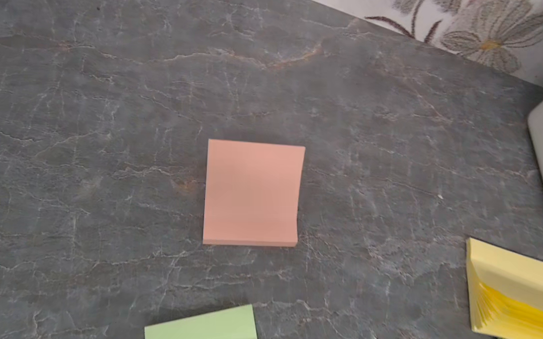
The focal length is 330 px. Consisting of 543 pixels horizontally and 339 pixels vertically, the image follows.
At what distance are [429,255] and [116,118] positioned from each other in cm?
29.6

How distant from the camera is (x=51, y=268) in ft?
0.745

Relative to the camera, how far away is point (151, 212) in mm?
260

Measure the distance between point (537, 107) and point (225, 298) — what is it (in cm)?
38.6

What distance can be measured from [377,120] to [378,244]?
0.405ft

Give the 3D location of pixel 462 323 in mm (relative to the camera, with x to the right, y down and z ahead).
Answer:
(156, 119, 276)

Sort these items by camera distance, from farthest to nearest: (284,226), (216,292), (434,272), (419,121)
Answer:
(419,121) > (434,272) > (284,226) > (216,292)

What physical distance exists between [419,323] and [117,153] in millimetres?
280

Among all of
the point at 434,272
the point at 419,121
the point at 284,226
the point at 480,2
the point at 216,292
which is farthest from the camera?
the point at 480,2

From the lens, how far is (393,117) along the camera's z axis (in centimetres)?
35.5

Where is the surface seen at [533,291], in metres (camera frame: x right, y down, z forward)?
(0.222, 0.098, 0.290)

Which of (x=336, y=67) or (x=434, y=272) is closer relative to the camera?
(x=434, y=272)

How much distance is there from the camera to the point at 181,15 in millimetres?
352

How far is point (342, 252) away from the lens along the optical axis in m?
0.280

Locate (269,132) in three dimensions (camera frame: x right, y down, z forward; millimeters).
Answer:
(-2, -32, 315)

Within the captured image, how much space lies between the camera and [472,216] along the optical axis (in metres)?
0.323

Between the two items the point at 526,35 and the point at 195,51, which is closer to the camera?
the point at 195,51

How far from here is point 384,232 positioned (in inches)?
11.65

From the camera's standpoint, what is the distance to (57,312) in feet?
0.712

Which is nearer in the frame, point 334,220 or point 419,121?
point 334,220

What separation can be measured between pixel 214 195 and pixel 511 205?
29.2 centimetres

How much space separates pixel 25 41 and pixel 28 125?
0.087 meters

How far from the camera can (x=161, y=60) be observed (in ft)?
1.057
